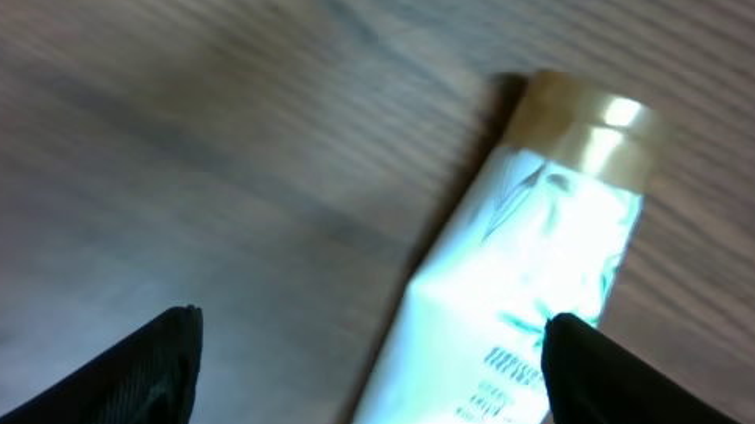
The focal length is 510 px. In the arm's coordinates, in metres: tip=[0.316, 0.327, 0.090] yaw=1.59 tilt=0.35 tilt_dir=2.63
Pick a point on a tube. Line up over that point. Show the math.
Tube: at (519, 268)
Going straight down, the gripper lands at: (328, 212)
Offset right in the image ≈ 0.062 m
Offset up in the image ≈ -0.014 m
Image right, in the arm's axes = (cos(yaw), sin(yaw)) = (cos(1.59), sin(1.59)) = (-0.019, 1.000)
Image up, in the arm's axes = (-sin(yaw), cos(yaw)) = (-1.000, -0.019)
Move = offset right · image right + offset up · image up = 0.062 · (-0.019, 1.000) + (-0.014) · (-1.000, -0.019) = (0.013, 0.062) m
Target = tip + move = (0.316, 0.327) + (0.013, 0.062) = (0.329, 0.389) m
Length of the move = √(0.013² + 0.062²) = 0.063 m
Already lined up (within 0.02 m)? 0.063 ≥ 0.02, so no
